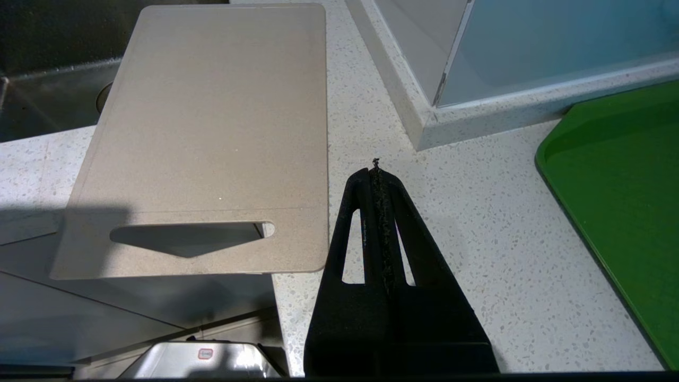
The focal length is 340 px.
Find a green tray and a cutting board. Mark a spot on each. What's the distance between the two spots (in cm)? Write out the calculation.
Green tray: at (607, 158), depth ≈ 35.5 cm
Cutting board: at (203, 171), depth ≈ 34.8 cm
Difference in the image plane ≈ 41.8 cm
Depth difference = 35.5 − 34.8 = 0.7 cm
Distance = √(difference in the image plane² + depth difference²) = √(41.8² + 0.7²) = 41.8 cm
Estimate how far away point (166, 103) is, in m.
0.392
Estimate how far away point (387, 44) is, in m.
0.372
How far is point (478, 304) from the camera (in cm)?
28.5
